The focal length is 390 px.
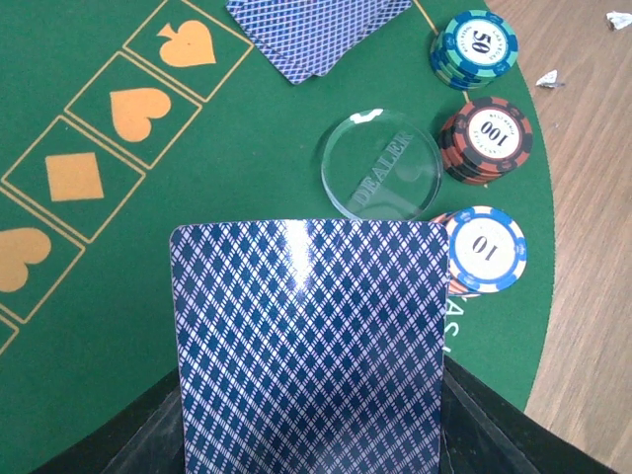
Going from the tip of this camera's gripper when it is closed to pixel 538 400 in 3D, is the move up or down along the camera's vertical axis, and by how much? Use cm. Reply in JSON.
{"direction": "down", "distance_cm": 4.3}

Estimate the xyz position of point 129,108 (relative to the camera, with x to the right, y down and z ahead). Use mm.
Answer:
(-95, -68, 197)

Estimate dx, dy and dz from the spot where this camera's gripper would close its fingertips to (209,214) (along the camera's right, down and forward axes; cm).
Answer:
(-5.2, -4.7, 9.5)

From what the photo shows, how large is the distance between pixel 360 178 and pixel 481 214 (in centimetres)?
5.9

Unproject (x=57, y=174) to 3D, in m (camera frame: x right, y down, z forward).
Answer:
(-0.126, -0.033, 0.188)

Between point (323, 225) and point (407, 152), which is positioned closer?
point (323, 225)

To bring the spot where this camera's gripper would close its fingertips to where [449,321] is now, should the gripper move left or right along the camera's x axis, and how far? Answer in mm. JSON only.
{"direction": "right", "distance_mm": 65}

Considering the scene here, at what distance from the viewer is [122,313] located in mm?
179

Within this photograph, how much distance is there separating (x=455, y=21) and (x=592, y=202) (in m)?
0.122

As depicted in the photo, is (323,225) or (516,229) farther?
(516,229)

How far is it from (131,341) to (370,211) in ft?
0.418

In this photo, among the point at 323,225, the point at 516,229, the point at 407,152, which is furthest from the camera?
the point at 407,152

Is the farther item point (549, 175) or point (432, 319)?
point (549, 175)

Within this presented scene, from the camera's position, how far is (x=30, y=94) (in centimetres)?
19.5

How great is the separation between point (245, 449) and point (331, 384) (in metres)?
0.022

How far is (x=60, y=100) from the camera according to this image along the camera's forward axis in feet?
0.641

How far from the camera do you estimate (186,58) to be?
0.670ft

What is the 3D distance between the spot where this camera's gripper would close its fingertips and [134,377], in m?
0.117

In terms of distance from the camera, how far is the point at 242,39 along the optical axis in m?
0.208

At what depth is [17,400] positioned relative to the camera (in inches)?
6.65

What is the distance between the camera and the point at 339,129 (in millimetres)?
198

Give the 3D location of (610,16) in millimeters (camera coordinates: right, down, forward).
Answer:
(177, -134, 230)

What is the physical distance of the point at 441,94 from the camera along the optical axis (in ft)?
0.689

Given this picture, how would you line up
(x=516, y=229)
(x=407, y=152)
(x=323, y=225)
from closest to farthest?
(x=323, y=225)
(x=516, y=229)
(x=407, y=152)

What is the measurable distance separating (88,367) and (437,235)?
17.0 centimetres

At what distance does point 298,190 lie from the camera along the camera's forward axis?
19.5 centimetres
